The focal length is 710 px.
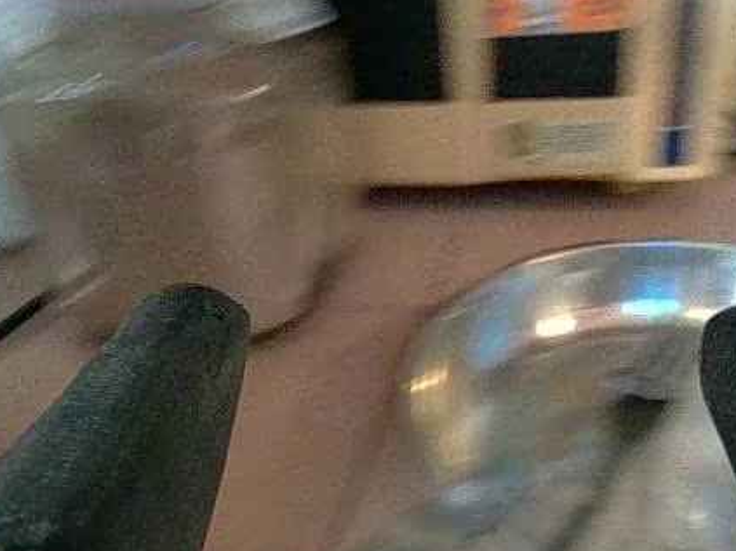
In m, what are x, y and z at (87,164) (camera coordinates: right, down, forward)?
(-0.100, -0.040, 0.260)

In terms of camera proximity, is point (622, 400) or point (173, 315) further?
point (622, 400)

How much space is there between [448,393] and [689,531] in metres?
0.079

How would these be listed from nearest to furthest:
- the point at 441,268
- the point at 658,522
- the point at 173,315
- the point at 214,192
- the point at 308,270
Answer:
the point at 173,315
the point at 658,522
the point at 214,192
the point at 308,270
the point at 441,268

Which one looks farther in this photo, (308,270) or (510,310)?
(308,270)

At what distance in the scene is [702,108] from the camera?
1.092 ft

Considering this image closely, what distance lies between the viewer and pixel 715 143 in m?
0.346

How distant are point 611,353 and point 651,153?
148mm

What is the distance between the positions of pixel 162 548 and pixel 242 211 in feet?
0.649

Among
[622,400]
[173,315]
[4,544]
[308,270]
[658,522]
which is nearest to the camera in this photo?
[4,544]

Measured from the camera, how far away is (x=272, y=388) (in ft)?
0.881

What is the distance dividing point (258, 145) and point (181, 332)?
0.181 meters

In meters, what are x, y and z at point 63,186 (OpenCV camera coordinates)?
(-0.112, -0.032, 0.268)

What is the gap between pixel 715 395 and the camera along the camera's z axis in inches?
3.72

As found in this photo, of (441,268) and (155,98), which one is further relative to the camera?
(441,268)

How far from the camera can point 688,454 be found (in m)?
0.212

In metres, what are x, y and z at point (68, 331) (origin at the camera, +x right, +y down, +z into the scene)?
(-0.133, 0.025, 0.323)

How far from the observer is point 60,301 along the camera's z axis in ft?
0.977

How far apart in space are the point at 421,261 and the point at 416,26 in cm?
11.6

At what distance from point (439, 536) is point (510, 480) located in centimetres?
2.5

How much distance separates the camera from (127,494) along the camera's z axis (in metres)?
0.066

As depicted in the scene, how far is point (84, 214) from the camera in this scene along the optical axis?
0.271 metres

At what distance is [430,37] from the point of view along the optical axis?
1.136ft
